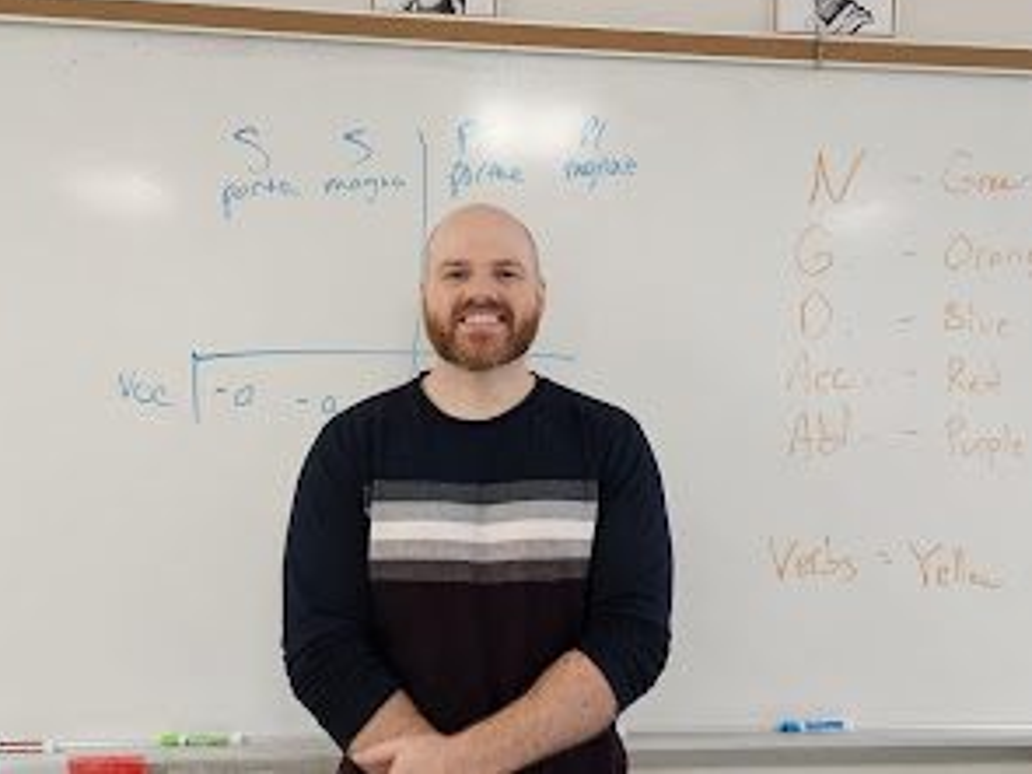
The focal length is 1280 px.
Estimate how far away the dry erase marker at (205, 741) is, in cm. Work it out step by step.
Edges: (156, 740), (244, 740)
True span across the line of sight ≈ 12.3 cm
Span in the image = 244 − 156 = 88 px
Depth = focal length × true span / span in the image = 1280 × 12.3 / 88 = 178.9 cm
